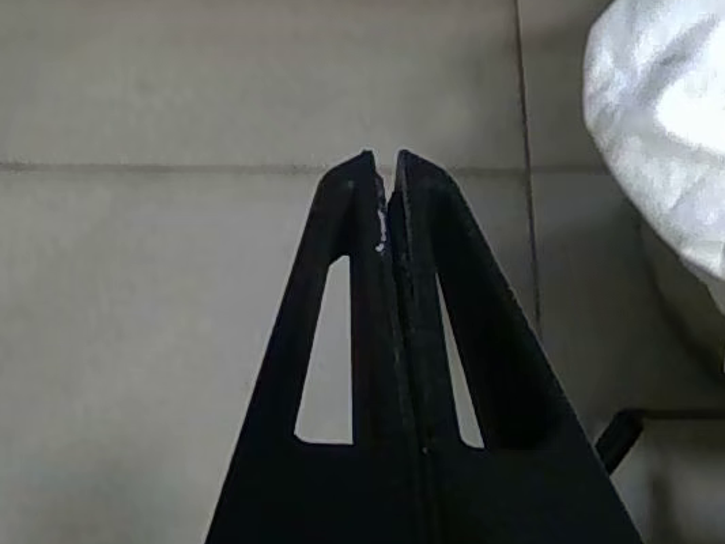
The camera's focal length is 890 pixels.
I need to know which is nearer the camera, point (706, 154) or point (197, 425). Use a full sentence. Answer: In the comparison between point (706, 154) and point (197, 425), the closer to the camera is point (706, 154).
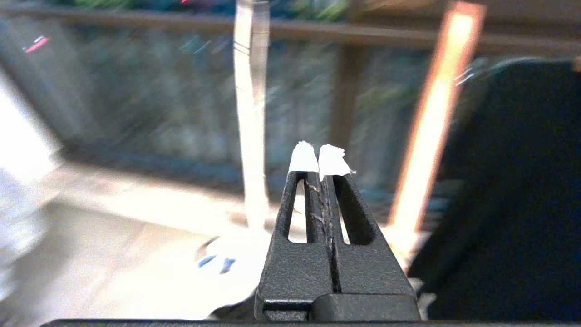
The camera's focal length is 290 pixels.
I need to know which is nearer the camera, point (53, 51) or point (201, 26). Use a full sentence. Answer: In the comparison between point (53, 51) and point (201, 26), the closer to the camera is point (201, 26).
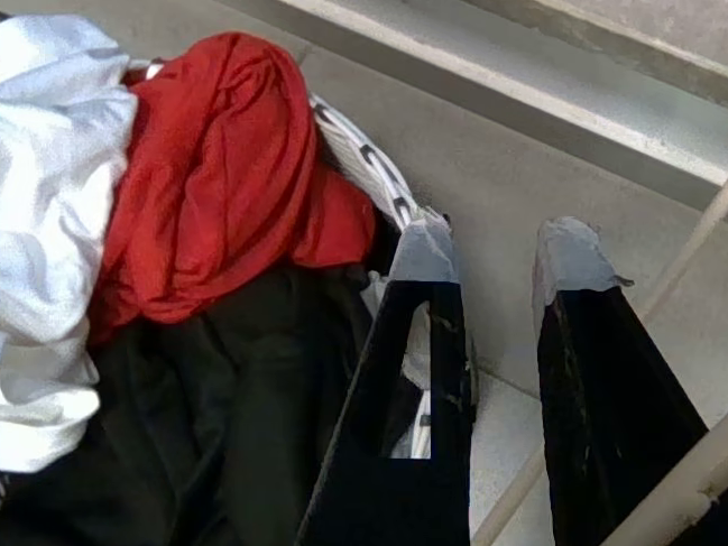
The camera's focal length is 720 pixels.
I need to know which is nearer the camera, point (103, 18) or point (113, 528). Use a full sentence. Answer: In the comparison between point (103, 18) and point (113, 528), the closer to the camera is point (113, 528).
